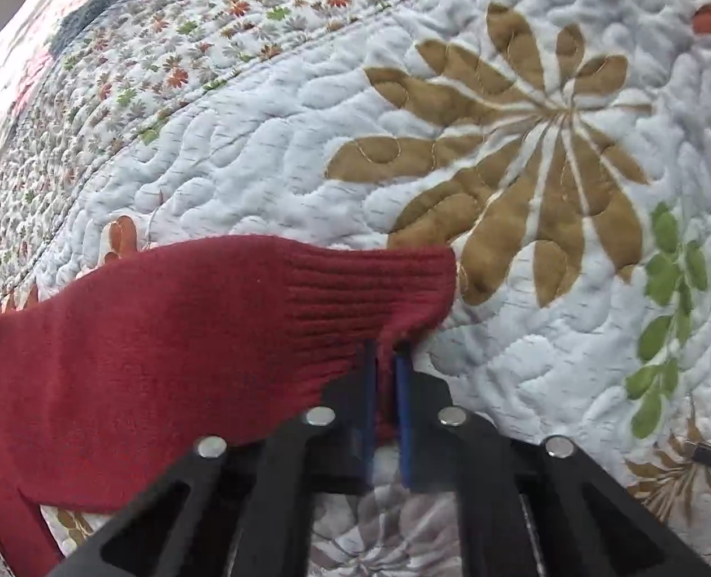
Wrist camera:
The ribbed sleeve cuff @ (378,285) has a depth from the camera of 10.7 centimetres.
The point at (143,74) has a depth from the camera of 12.4 centimetres.
The point at (447,451) has a depth from the camera of 6.9 centimetres.
The point at (296,227) has a depth from the camera of 11.7 centimetres.
The point at (236,226) has a depth from the camera of 11.7 centimetres.
The point at (94,160) has a depth from the camera of 12.5 centimetres.
